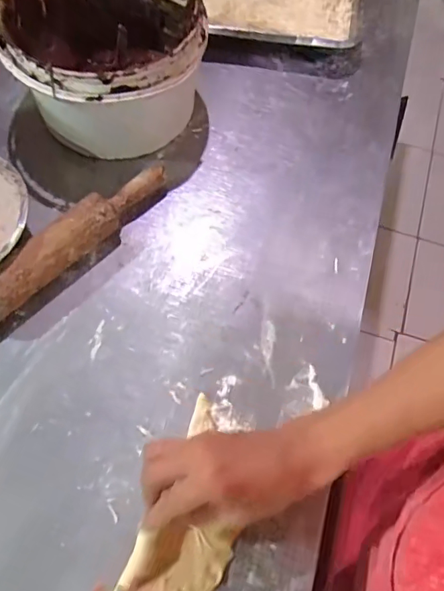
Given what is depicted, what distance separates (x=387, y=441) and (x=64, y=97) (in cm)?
46.9

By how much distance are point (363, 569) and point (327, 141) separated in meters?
0.528

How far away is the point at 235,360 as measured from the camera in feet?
1.723

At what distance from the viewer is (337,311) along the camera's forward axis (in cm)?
55.4

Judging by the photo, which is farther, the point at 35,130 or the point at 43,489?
the point at 35,130

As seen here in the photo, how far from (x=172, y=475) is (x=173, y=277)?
251mm

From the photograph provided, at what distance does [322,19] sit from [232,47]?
0.485ft

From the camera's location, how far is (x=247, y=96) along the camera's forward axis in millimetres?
697

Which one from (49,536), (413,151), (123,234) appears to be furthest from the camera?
(413,151)

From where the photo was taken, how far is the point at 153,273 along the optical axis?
1.853ft

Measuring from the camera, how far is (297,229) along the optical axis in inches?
23.74

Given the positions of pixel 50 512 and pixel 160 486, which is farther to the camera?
pixel 50 512

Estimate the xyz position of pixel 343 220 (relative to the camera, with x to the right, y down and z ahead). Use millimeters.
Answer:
(155, -96, 611)

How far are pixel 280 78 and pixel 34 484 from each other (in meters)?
0.639

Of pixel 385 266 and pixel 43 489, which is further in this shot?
pixel 385 266

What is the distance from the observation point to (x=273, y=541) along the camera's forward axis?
44.8cm

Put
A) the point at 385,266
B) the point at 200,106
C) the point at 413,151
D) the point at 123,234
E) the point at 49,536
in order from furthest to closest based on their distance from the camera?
the point at 413,151, the point at 385,266, the point at 200,106, the point at 123,234, the point at 49,536

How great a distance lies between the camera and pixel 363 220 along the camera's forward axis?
24.17 inches

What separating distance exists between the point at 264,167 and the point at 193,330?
25.5cm

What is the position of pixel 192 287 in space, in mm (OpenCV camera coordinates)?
(-36, -10, 562)

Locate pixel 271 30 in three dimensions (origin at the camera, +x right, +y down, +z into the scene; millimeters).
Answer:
(72, -388, 698)

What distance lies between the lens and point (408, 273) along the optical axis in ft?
5.372

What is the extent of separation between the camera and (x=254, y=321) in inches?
21.40
